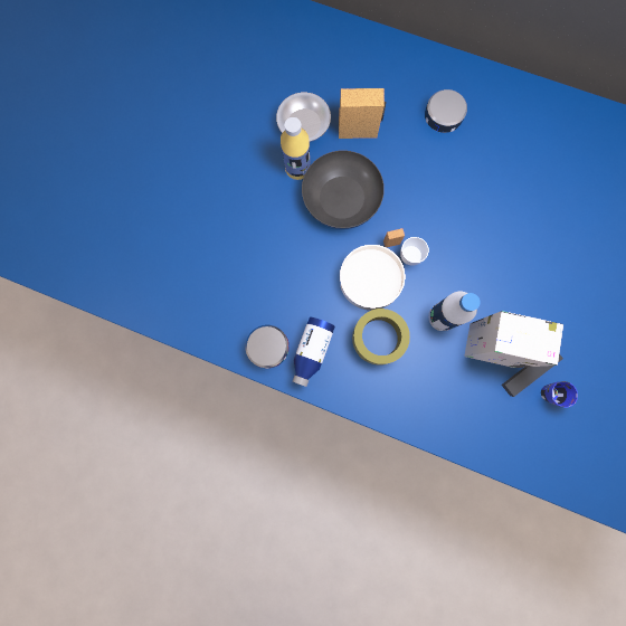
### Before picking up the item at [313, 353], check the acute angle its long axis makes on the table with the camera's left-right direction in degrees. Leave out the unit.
70

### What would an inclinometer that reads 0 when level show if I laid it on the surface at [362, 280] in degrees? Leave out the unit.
0

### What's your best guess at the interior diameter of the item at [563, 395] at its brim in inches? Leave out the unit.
2

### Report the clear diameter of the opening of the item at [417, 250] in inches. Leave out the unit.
2

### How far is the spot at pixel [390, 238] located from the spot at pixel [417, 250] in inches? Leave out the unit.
3

